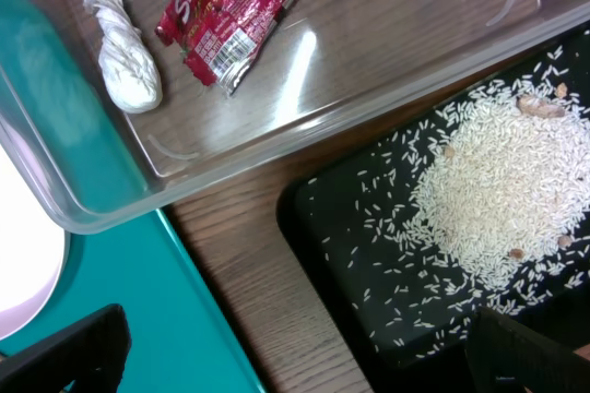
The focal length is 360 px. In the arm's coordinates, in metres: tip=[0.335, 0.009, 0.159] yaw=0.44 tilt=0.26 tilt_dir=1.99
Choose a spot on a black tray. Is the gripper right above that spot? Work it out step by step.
Black tray: at (589, 311)
Where the gripper would land: (296, 204)
Gap right in the image ≈ 0.208 m
Gap up in the image ≈ -0.072 m
Image right, in the arm's axes = (cos(yaw), sin(yaw)) = (cos(0.44), sin(0.44)) = (0.905, 0.426)
Image up, in the arm's axes = (-sin(yaw), cos(yaw)) = (-0.426, 0.905)
Move = gap right * image right + gap up * image up = 0.208 * (0.905, 0.426) + (-0.072) * (-0.426, 0.905) = (0.219, 0.023) m
Goal = tip + move = (0.335, 0.009) + (0.219, 0.023) = (0.554, 0.032) m
Distance to move = sqrt(0.219^2 + 0.023^2) = 0.220 m
Lined up (within 0.02 m)? 0.220 >= 0.02, so no
